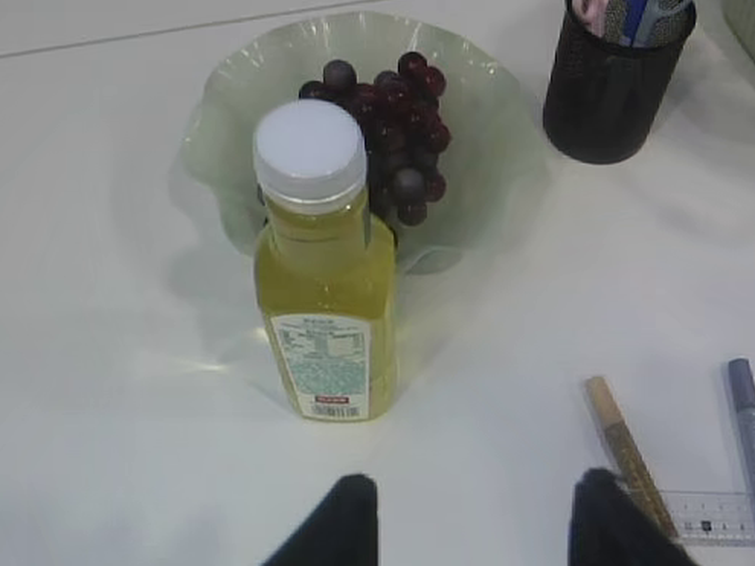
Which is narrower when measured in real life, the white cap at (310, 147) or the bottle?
white cap
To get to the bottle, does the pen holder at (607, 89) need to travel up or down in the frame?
down
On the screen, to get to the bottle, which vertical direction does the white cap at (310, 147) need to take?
down
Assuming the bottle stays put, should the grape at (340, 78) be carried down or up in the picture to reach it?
down
